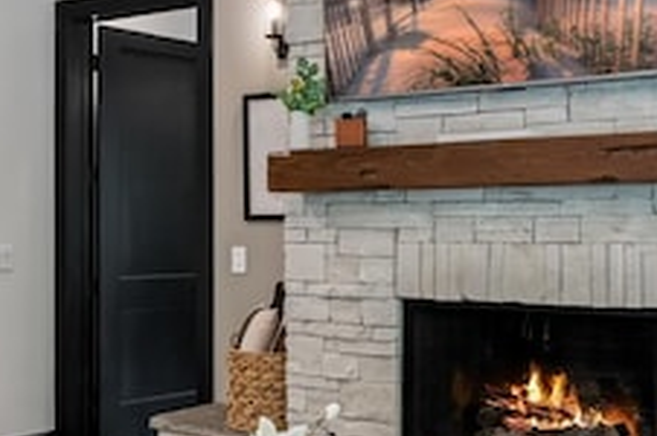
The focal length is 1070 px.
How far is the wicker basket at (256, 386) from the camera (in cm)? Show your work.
Endpoints: (246, 350), (246, 433)
Actual size: about 33.6 cm
Size in pixels = 433 - 350 = 83 px
Depth = focal length * actual size / size in pixels = 1070 * 33.6 / 83 = 433.2 cm
